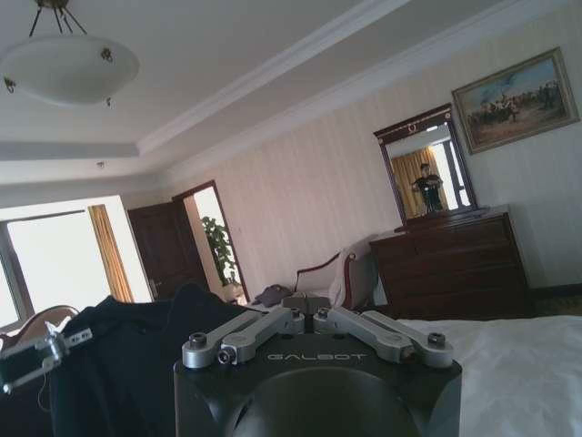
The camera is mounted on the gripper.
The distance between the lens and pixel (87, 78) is 163.1 centimetres.
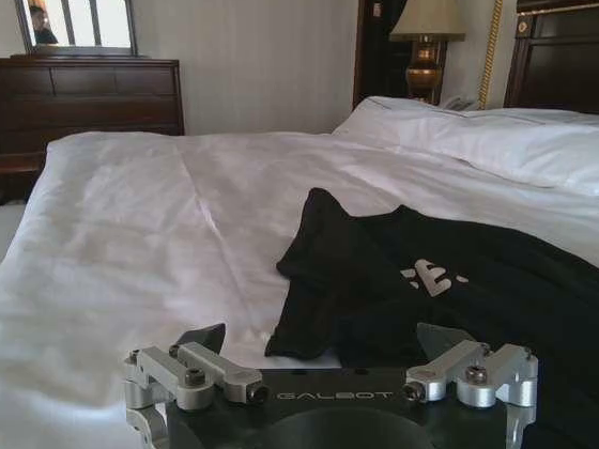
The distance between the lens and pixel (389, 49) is 353.6 centimetres.
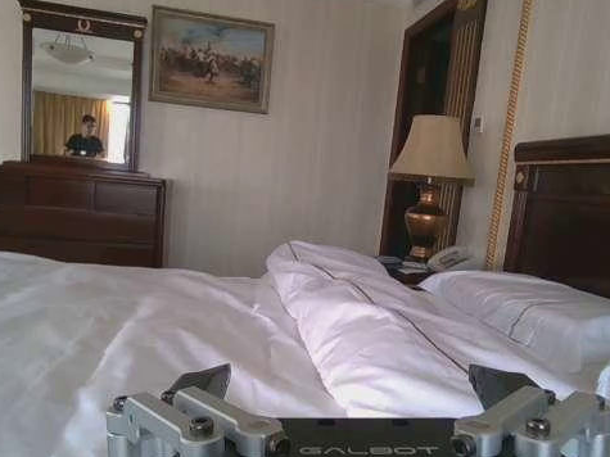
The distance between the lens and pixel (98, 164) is 340.0 centimetres.
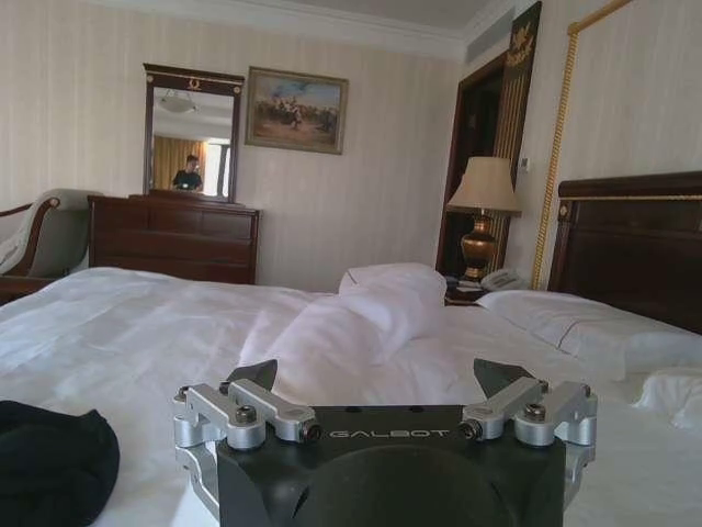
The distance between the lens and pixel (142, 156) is 337.6 centimetres.
